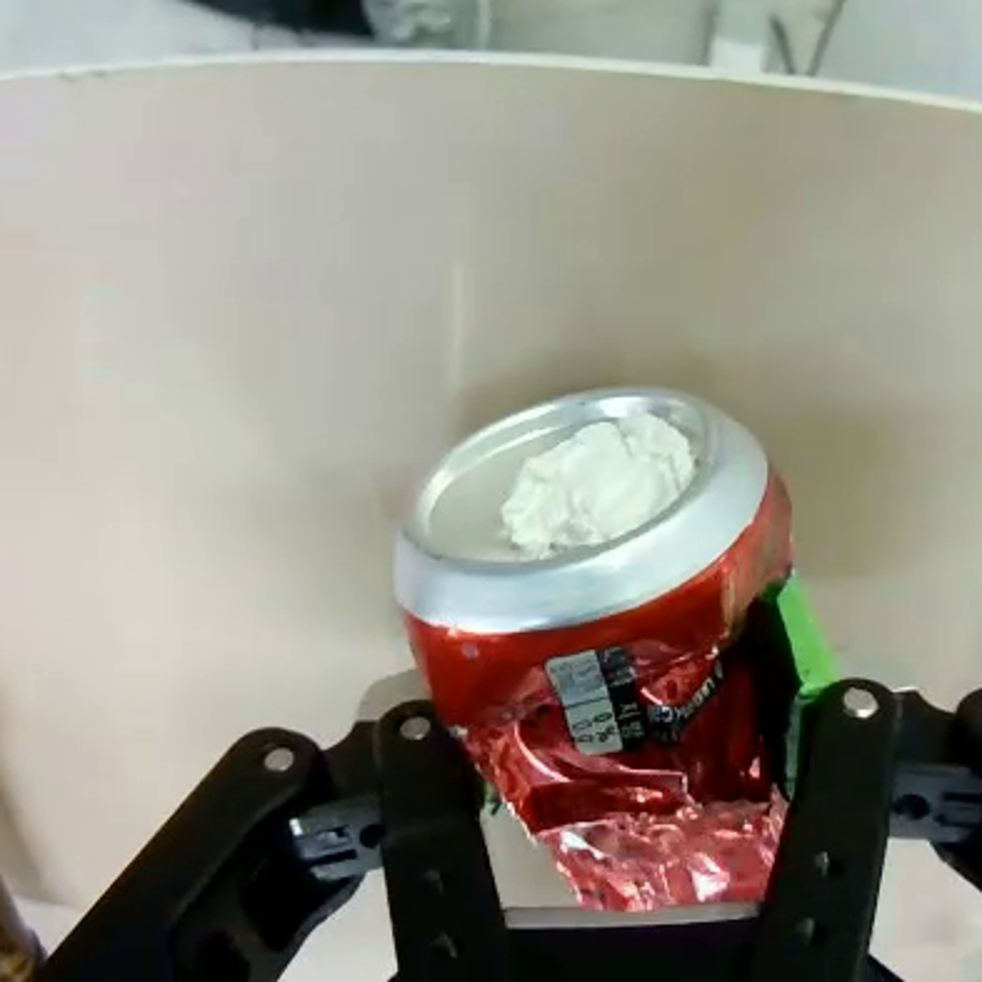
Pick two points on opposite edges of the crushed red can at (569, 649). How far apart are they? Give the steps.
Real size ≈ 4.3 cm
Opposite edges: (413, 649), (728, 649)
Size in pixels = 728 - 413 = 315 px
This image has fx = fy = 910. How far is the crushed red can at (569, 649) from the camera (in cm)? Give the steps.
Distance = focal length * real size / size in pixels = 910 * 4.3 / 315 = 12.4 cm
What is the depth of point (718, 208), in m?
0.13
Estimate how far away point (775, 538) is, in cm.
12.7
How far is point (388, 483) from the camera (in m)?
0.14
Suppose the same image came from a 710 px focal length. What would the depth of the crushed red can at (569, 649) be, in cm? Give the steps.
Distance = focal length * real size / size in pixels = 710 * 4.3 / 315 = 9.7 cm
